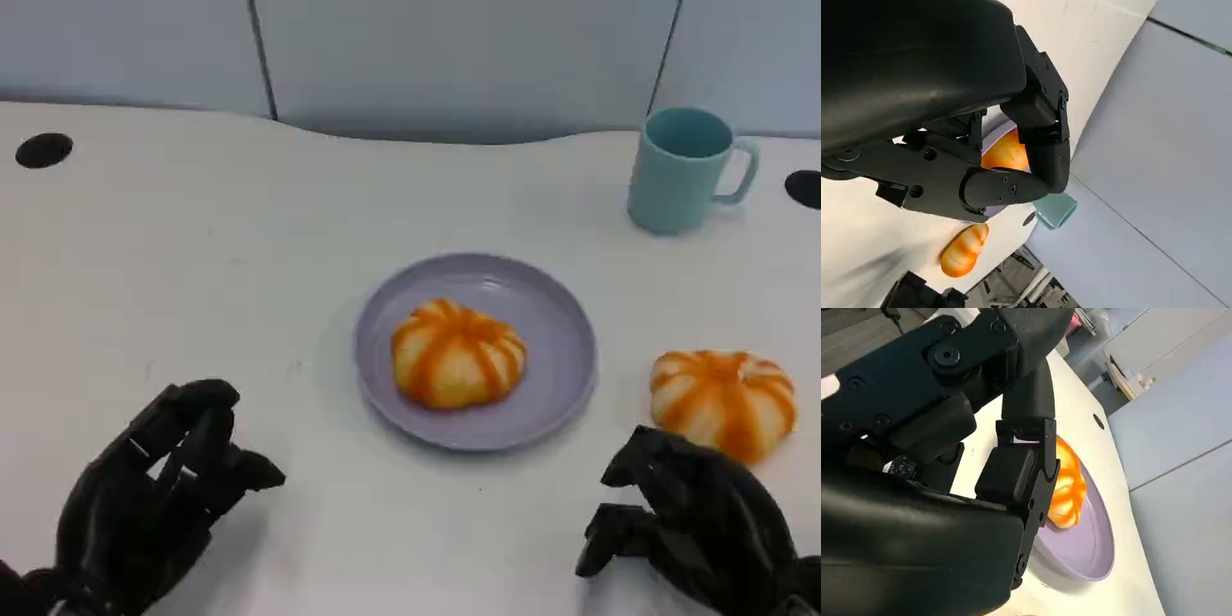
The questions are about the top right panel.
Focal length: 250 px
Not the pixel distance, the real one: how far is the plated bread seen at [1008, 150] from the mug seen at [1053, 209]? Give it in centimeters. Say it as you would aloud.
Twenty-seven centimetres
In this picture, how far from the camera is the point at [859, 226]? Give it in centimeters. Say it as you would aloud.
Twenty-four centimetres
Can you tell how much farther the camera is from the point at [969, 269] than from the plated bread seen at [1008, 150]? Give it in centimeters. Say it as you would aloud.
Ten centimetres
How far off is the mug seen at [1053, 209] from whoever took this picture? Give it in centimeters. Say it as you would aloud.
Fifty-five centimetres
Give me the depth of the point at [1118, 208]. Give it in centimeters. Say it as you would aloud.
Sixty centimetres
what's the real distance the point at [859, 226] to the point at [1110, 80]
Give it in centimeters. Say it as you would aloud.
Forty-nine centimetres
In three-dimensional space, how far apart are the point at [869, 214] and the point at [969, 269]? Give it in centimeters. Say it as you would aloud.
Twenty-four centimetres
